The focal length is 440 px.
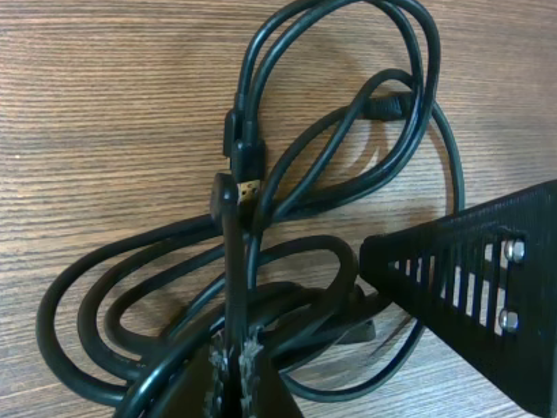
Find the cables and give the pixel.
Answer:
(236, 266)

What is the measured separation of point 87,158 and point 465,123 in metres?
0.219

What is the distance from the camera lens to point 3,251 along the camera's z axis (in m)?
0.167

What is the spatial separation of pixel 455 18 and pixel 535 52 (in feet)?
0.233

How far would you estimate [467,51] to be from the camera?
28.4cm

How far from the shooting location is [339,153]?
239mm

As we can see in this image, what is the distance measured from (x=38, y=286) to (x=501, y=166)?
27.3cm

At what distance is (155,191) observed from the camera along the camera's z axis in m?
0.195

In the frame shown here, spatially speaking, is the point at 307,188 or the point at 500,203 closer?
the point at 500,203

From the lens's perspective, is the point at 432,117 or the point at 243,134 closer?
the point at 243,134

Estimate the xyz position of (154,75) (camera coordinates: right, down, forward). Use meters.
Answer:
(-0.057, -0.061, 0.198)

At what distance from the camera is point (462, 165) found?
27.7cm

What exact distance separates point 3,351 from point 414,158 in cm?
22.7

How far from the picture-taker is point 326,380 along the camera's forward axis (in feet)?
0.750

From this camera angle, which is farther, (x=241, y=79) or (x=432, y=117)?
(x=432, y=117)

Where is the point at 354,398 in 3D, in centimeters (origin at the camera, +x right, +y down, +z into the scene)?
(3.8, 9.7, 22.9)

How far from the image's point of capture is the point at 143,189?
0.193 metres

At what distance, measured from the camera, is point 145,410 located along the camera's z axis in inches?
4.52
